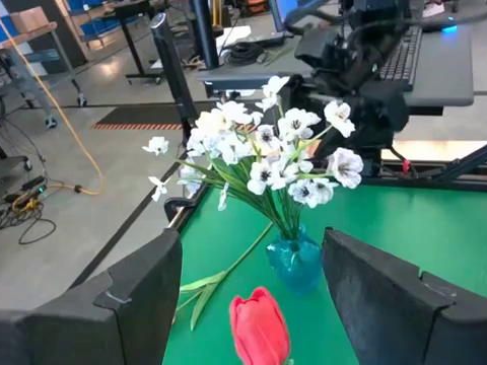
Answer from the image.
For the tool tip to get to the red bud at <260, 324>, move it 1.0 cm right, 7.9 cm down and 4.7 cm forward.
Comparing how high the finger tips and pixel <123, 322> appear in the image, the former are higher.
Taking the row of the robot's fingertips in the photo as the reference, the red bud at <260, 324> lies below it.
